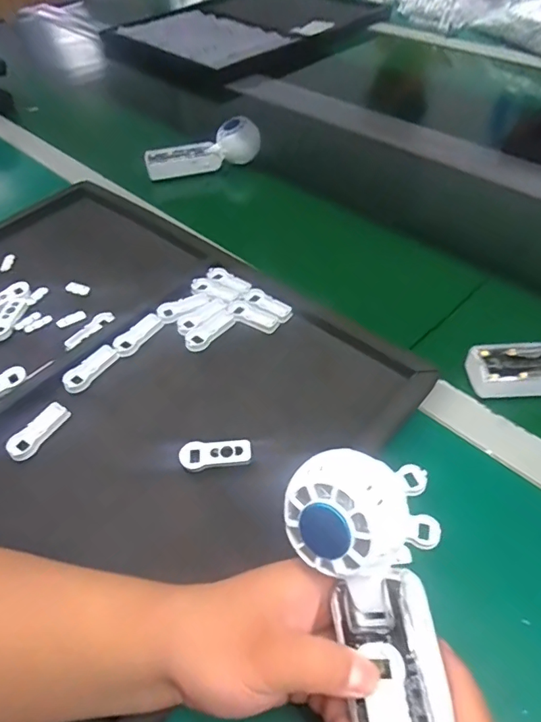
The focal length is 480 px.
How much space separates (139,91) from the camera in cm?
131.5

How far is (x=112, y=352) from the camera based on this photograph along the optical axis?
0.47 meters

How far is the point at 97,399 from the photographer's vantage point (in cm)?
43.9

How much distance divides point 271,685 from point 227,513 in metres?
0.16

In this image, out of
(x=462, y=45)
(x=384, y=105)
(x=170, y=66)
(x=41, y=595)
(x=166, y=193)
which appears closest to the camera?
(x=41, y=595)

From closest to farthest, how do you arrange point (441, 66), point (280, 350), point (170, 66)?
1. point (280, 350)
2. point (170, 66)
3. point (441, 66)

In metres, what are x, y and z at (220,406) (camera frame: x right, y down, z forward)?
(-0.045, 0.041, 0.436)

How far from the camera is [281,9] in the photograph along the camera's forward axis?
120.0cm

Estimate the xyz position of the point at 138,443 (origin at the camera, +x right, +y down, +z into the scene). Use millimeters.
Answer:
(-113, 70, 411)

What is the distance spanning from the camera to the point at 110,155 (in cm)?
136.8

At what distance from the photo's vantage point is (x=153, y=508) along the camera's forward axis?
0.37 meters

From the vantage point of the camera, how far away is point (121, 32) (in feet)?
3.49

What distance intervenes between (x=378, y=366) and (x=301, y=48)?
883 mm

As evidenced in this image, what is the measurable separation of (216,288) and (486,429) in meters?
0.30

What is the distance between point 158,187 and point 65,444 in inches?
17.30

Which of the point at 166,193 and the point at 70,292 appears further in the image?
the point at 166,193

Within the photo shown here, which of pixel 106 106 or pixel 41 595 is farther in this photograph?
pixel 106 106

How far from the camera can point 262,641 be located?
0.24 meters

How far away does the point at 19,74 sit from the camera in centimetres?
89.7

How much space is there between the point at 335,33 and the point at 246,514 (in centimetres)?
108.6

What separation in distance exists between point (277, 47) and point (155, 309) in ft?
2.55

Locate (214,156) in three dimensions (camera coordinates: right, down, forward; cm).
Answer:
(-8.2, -29.6, 69.9)

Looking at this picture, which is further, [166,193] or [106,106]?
[106,106]
